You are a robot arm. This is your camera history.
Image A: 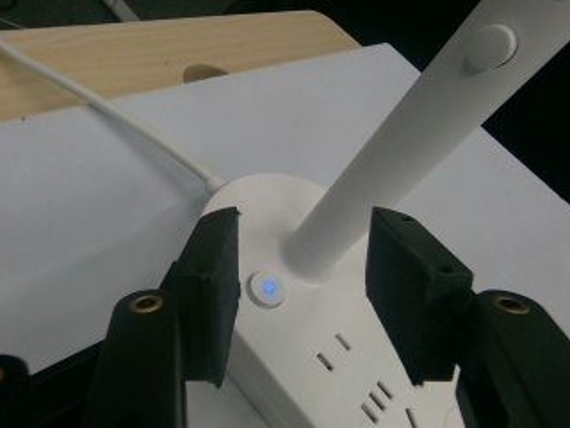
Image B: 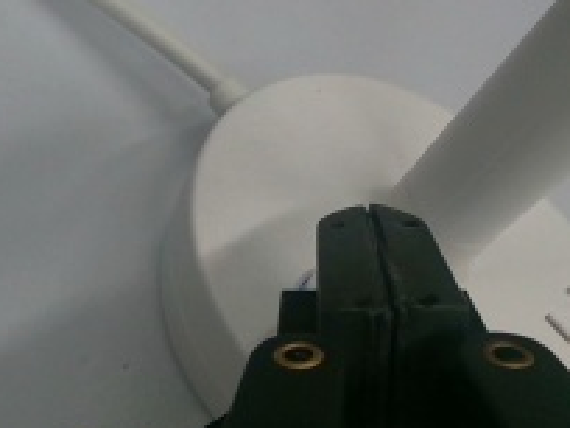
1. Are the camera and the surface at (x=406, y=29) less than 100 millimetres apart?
No
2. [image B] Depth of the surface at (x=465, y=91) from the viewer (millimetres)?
229 millimetres
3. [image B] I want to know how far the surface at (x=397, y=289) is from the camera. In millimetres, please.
78 millimetres
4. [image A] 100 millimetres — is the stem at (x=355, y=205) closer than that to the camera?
No
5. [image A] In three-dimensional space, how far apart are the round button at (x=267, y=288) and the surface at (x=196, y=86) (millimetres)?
168 millimetres
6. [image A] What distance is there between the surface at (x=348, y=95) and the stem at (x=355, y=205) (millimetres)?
232 millimetres
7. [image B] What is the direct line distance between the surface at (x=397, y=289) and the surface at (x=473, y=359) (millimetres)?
14 millimetres
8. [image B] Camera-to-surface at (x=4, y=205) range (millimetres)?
137 millimetres
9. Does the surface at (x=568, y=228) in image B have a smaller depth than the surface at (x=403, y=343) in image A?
No
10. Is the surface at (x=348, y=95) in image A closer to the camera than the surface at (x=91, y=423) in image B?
No
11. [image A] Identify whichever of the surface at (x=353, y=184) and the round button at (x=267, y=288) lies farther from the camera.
The round button at (x=267, y=288)
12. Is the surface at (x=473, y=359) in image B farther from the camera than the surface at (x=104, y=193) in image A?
No
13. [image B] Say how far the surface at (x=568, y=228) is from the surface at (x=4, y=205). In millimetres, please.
139 millimetres
